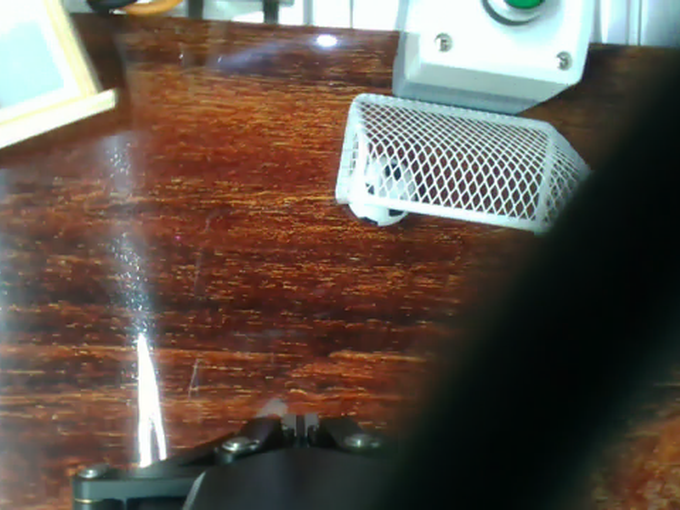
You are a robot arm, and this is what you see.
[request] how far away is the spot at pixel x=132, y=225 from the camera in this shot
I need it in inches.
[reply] Its depth is about 13.2in.
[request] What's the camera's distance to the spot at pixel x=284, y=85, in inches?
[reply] 13.4in, roughly.
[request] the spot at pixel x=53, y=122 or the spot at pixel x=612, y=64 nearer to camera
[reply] The spot at pixel x=53, y=122, I think.
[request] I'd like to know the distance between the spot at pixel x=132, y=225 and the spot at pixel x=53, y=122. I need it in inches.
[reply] About 2.6in apart.
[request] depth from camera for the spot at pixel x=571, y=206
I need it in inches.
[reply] Its depth is about 14.1in.
